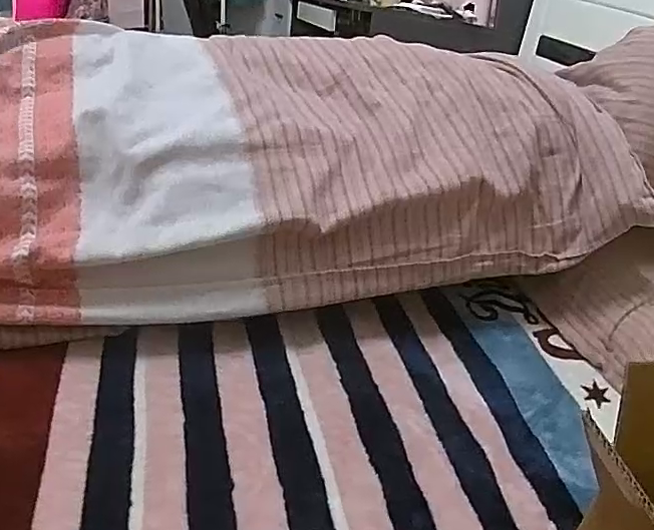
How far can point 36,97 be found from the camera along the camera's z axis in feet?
1.865

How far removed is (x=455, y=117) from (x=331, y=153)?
5.63 inches

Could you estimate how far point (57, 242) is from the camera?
0.499 meters

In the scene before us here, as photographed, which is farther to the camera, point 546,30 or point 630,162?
point 546,30

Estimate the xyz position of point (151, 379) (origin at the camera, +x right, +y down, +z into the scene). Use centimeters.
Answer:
(-14.9, 9.6, 50.3)

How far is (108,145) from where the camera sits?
54.1 cm

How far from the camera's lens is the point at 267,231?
54.4 cm

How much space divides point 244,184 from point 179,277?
0.103 m

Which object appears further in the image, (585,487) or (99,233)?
(99,233)

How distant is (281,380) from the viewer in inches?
20.88

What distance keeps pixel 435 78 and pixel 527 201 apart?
166mm

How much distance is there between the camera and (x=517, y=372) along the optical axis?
59.0 centimetres

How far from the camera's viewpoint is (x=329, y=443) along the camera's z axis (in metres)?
0.462

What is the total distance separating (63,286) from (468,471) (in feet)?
1.226

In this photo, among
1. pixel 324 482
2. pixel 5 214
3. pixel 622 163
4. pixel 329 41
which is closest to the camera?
pixel 324 482

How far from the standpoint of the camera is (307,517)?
38.9cm

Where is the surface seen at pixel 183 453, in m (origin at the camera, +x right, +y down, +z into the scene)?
(-0.105, 0.138, 0.429)

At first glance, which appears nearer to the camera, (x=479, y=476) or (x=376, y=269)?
(x=479, y=476)

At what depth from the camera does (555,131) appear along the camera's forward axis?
2.039 ft

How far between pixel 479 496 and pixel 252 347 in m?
0.252

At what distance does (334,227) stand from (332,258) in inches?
1.24

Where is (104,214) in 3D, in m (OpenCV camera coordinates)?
(-0.195, -0.049, 0.523)

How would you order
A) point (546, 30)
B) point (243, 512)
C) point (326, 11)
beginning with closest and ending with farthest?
1. point (243, 512)
2. point (546, 30)
3. point (326, 11)
